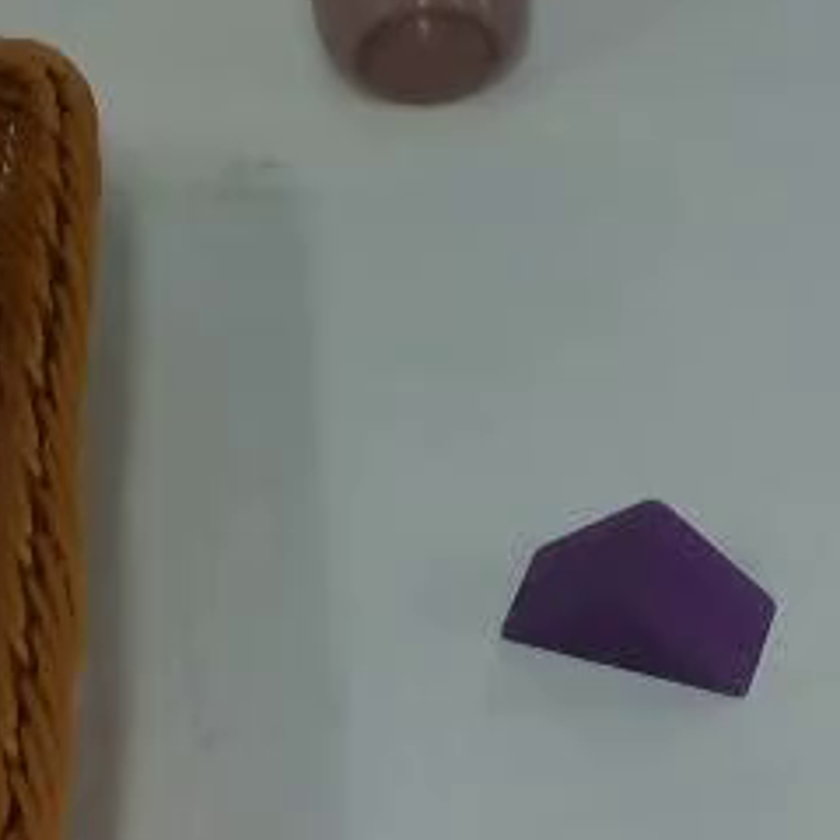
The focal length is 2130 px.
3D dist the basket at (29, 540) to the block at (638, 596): 5 in
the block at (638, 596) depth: 18 in
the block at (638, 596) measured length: 2 in
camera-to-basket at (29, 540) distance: 18 in
